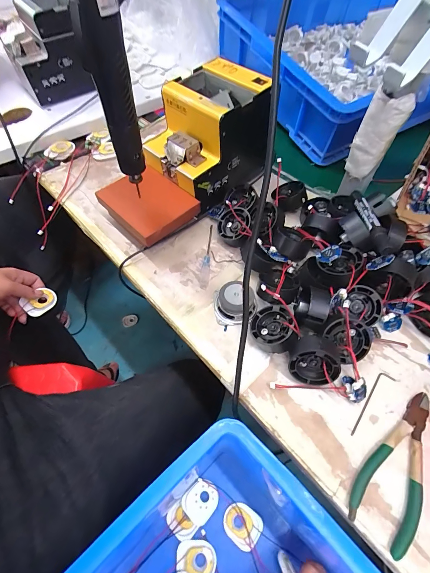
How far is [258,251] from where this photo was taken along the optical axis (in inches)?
15.68

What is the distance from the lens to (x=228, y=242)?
17.87 inches

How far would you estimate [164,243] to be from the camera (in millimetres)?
461

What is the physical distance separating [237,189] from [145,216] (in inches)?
6.05

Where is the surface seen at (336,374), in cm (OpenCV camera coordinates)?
(12.9, 9.4, 31.8)

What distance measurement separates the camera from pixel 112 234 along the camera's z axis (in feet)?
1.563

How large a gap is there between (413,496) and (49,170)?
71.9 cm

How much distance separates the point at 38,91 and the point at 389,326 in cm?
76.4

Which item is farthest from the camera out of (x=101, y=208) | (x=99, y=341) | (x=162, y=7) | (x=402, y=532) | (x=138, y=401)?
(x=99, y=341)

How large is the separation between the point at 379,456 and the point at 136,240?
41.1cm

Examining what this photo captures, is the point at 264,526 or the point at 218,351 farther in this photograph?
the point at 264,526

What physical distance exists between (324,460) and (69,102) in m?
0.773

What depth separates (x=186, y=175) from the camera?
0.438 meters

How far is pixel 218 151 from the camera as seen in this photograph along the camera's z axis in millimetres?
436

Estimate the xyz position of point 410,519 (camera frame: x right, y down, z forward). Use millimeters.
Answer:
(178, 212, 270)

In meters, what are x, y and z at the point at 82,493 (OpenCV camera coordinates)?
(-0.158, 0.247, 0.355)

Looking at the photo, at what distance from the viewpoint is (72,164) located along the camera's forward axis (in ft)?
1.867

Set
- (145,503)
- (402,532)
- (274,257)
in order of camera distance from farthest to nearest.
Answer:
1. (274,257)
2. (145,503)
3. (402,532)

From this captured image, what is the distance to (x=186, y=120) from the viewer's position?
44.2cm

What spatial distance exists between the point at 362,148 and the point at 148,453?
0.494 meters

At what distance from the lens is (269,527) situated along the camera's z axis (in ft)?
1.506

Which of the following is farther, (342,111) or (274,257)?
(342,111)

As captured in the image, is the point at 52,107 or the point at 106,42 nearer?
the point at 106,42
